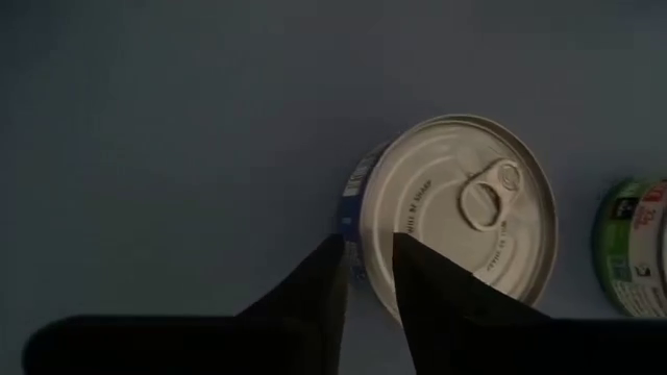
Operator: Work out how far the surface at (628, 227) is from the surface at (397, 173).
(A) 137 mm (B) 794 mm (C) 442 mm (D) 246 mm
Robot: (A) 137 mm
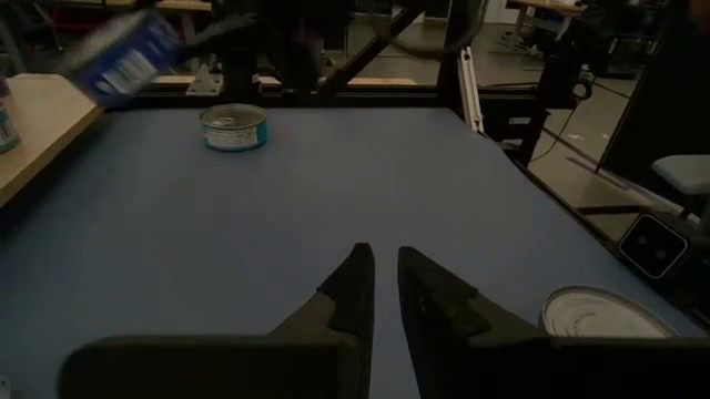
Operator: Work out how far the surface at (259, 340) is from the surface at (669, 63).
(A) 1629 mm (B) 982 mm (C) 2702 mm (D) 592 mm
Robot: (C) 2702 mm
